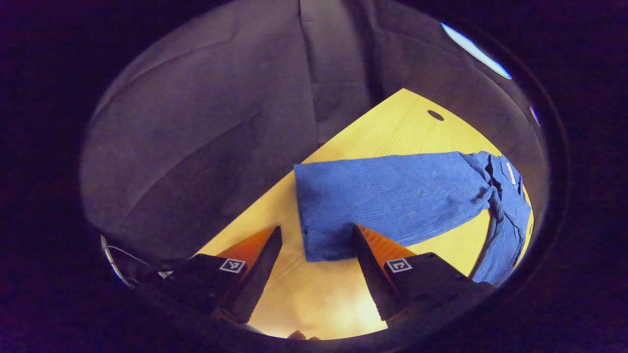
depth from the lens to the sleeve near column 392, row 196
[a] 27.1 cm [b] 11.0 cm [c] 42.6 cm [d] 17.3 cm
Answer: [d]
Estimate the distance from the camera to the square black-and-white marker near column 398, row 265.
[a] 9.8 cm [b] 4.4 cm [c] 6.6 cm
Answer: [c]
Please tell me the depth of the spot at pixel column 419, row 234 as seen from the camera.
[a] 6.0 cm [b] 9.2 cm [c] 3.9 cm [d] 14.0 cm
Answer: [d]
